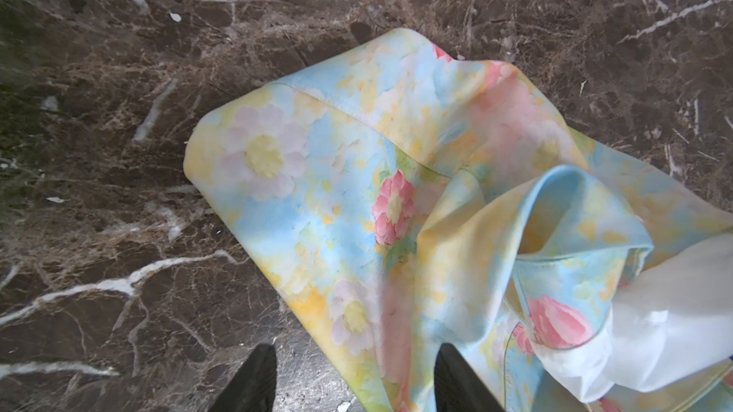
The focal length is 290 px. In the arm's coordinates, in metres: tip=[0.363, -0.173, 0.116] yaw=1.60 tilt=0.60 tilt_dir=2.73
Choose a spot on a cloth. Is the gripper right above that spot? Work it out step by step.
Cloth: pixel (430, 217)
Spot straight below the gripper: (313, 300)
Gap right in the image ≈ 0.066 m
Gap up in the image ≈ 0.045 m
Image right, in the arm's axes = (cos(yaw), sin(yaw)) = (cos(1.60), sin(1.60)) = (-0.029, 1.000)
Image up, in the arm's axes = (-sin(yaw), cos(yaw)) = (-1.000, -0.029)
Move = gap right × image right + gap up × image up = 0.066 × (-0.029, 1.000) + 0.045 × (-1.000, -0.029) = (-0.047, 0.065) m
Target = tip + move = (0.363, -0.173) + (-0.047, 0.065) = (0.316, -0.108) m
Distance to move = √((-0.047)² + 0.065²) = 0.080 m
Lined up (within 0.02 m)? 0.080 ≥ 0.02, so no
